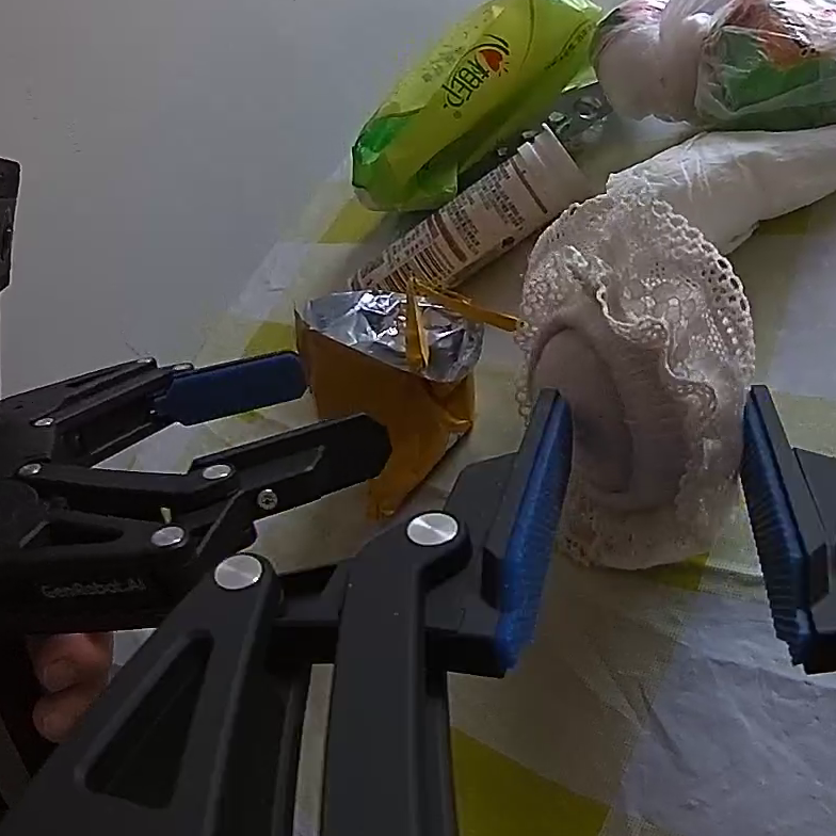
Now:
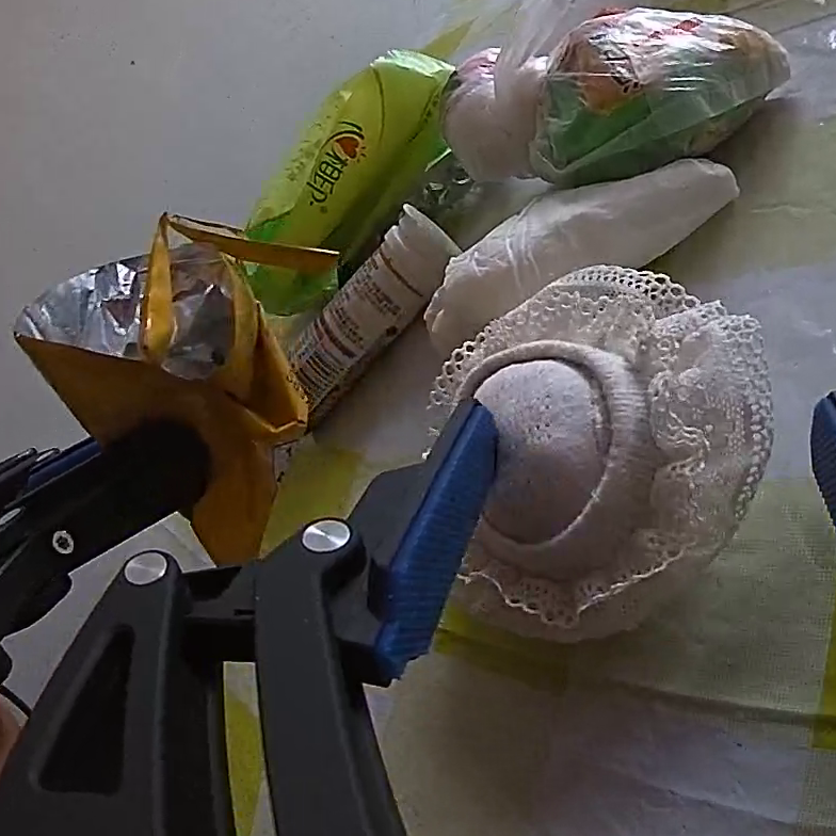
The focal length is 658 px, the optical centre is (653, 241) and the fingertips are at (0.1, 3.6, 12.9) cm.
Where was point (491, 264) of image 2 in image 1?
[665, 182]
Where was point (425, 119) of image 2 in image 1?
[567, 51]
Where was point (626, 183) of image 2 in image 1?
[789, 135]
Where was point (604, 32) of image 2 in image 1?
[781, 0]
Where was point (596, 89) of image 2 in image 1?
[777, 46]
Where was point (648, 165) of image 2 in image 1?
[807, 124]
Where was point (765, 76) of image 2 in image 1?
out of view
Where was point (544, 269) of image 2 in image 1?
[717, 196]
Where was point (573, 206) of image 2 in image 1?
[746, 144]
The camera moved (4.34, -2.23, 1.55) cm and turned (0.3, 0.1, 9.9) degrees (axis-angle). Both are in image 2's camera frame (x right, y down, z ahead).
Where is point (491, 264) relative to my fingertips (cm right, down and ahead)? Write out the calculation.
Same point in image 1: (665, 182)
Lens distortion: small
Corrected for the turn = (665, 182) rotated by (-0.3, -0.1, -9.9) degrees = (654, 184)
Parallax in x = 654 - 491 = 163 px
Pixels from centre = 654 - 653 = 1 px
Depth = (focal length × move right - pixels from centre × move ahead) / parallax = (658 × 4.34 - 1 × 1.55) / 163 = (2855.72 - 1.55) / 163 = 2854.17 / 163 = 17.5 cm
Right of the camera = (x - centre x) × depth / focal length = (491 - 653) × 17.5 / 658 = -4.3 cm
Down from the camera = (y - centre y) × depth / focal length = (264 - 241) × 17.5 / 658 = 0.6 cm
From the fingertips = (right, down, depth) - fingertips = (-4.3, 0.6, 17.5) - (0.1, 3.6, 12.9) = (-4.4, -3.0, 4.6) cm
Is that point where the fingertips would close? no
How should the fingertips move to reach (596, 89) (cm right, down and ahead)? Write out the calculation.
Same point in image 1: (777, 46)
Lens distortion: small
Corrected for the turn = (777, 46) rotated by (-0.3, -0.1, -9.9) degrees = (741, 32)
Parallax in x = 741 - 596 = 145 px
Pixels from centre = 741 - 653 = 88 px
Depth = (focal length × move right - pixels from centre × move ahead) / parallax = (658 × 4.34 - 88 × 1.55) / 145 = (2855.72 - 136.4) / 145 = 2719.32 / 145 = 18.8 cm
Right of the camera = (x - centre x) × depth / focal length = (596 - 653) × 18.8 / 658 = -1.6 cm
Down from the camera = (y - centre y) × depth / focal length = (89 - 241) × 18.8 / 658 = -4.3 cm
From the fingertips = (right, down, depth) - fingertips = (-1.6, -4.3, 18.8) - (0.1, 3.6, 12.9) = (-1.7, -7.9, 5.9) cm
Is that point where the fingertips would close? no
